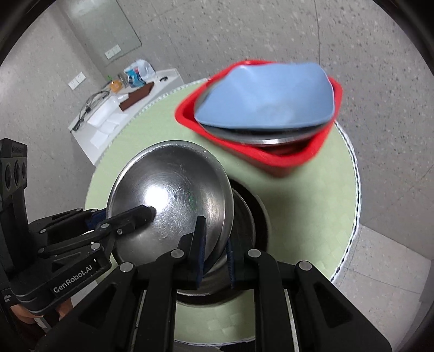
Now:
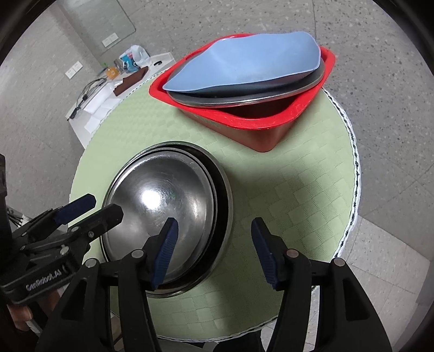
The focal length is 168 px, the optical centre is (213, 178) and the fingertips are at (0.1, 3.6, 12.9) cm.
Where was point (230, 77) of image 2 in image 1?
[256, 114]
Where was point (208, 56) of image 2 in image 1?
[230, 85]
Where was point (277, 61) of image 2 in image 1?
[296, 98]
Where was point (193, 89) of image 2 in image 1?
[226, 125]
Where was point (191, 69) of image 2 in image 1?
[215, 99]
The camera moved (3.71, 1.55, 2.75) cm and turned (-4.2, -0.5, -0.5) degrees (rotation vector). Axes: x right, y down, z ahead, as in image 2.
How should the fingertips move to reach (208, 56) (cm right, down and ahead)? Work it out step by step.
Match in image 1: (230, 85)
Lens distortion: too large to triangulate
Depth by eye ≈ 20.7 cm
Right of the camera ≈ -0.7 cm
Down from the camera ≈ -18.7 cm
From the fingertips = (right, down, depth) - fingertips = (-0.7, -18.7, 20.7) - (0.1, 3.6, 12.9) = (-0.8, -22.3, 7.8) cm
Between the fingers? no
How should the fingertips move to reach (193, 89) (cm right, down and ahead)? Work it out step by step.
Match in image 1: (226, 125)
Lens distortion: too large to triangulate
Depth by eye ≈ 14.3 cm
Right of the camera ≈ -1.9 cm
Down from the camera ≈ -8.5 cm
From the fingertips = (right, down, depth) - fingertips = (-1.9, -8.5, 14.3) - (0.1, 3.6, 12.9) = (-2.0, -12.1, 1.4) cm
Between the fingers? no
